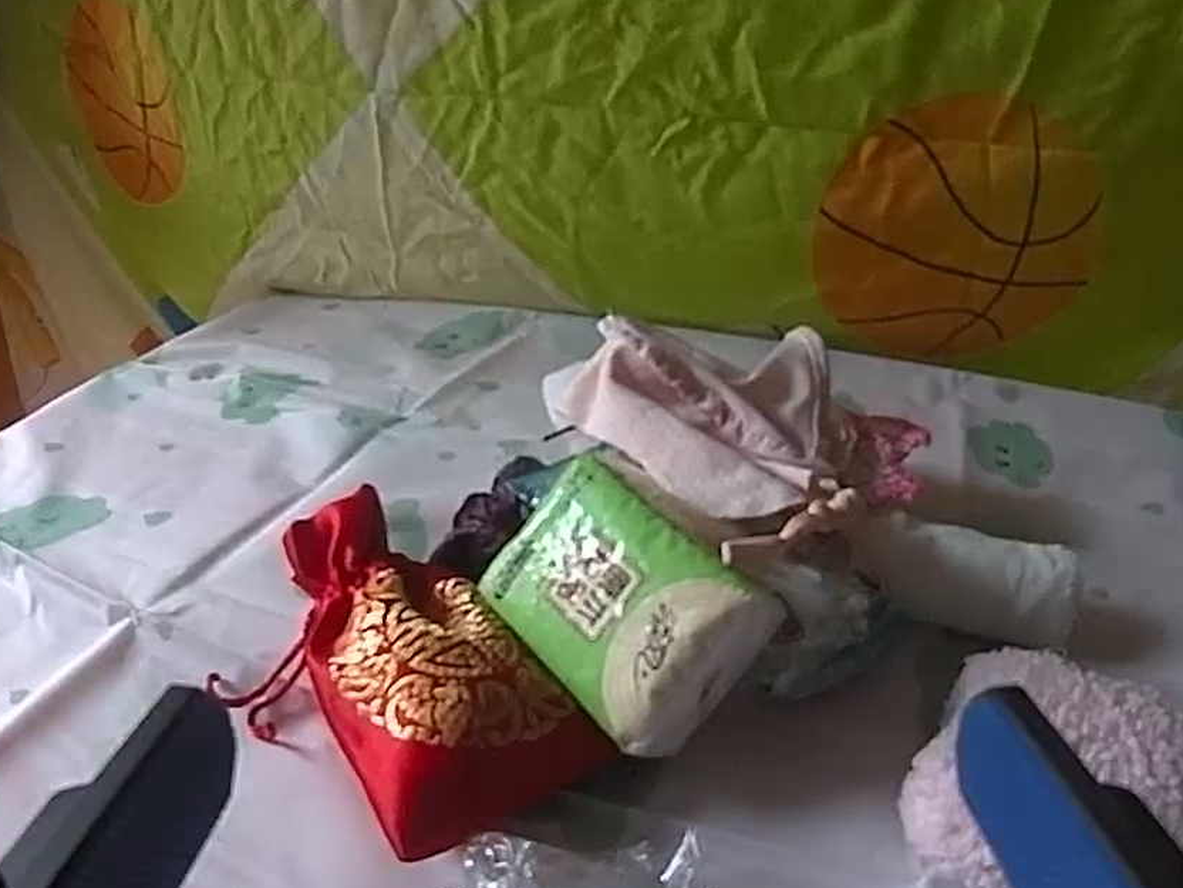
Input: Locate the green tissue pack in 3D relative to the camera. Output x, y, z in cm, where the axes are x right, y down, z forward.
Output: (0.8, 3.9, 20.8)
